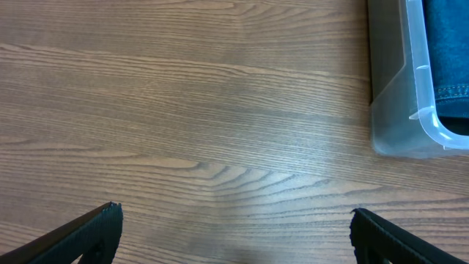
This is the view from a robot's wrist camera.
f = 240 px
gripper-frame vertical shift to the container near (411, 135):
Down: 0.038 m.
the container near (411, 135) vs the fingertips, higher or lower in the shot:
Higher.
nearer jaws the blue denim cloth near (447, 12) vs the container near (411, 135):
The container.
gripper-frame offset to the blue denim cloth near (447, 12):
Right: 0.211 m / up: 0.076 m / forward: 0.194 m.
